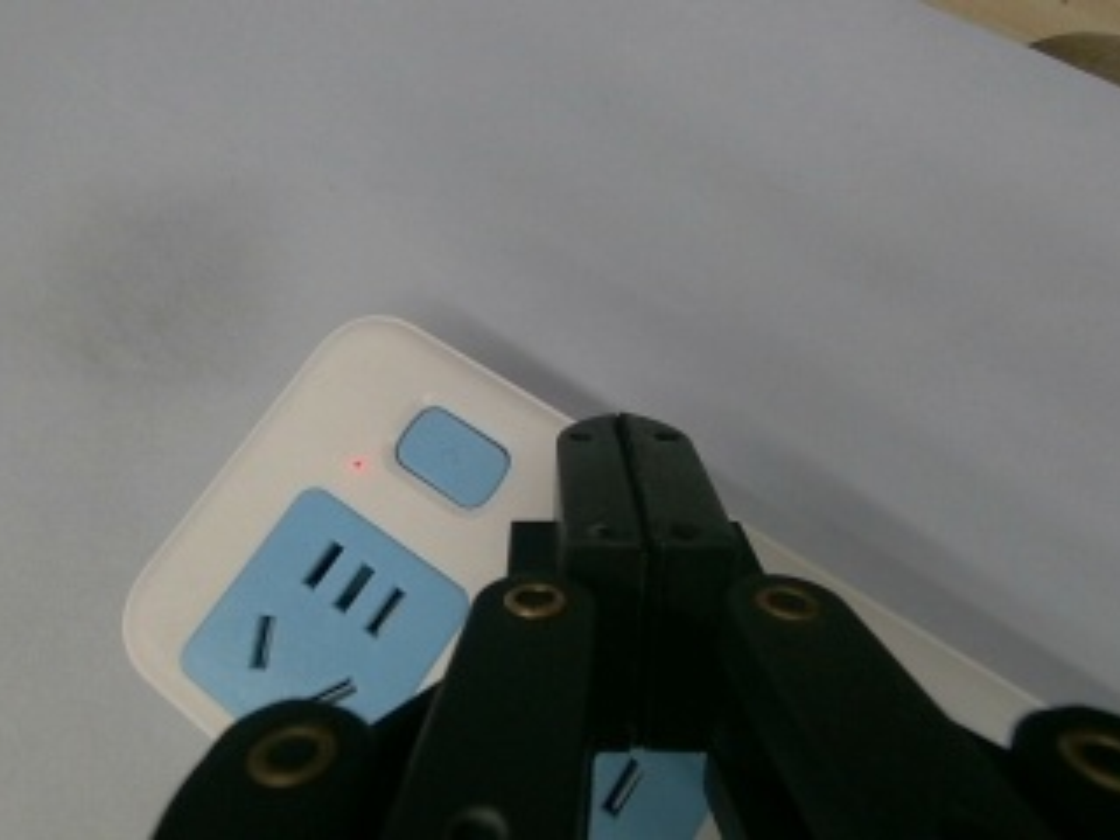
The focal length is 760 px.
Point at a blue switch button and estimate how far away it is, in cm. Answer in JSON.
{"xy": [449, 453], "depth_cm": 12.0}
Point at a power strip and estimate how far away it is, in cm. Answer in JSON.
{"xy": [330, 554], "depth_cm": 11.7}
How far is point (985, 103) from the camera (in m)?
0.16
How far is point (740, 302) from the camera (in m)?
0.15
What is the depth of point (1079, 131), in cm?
15.7
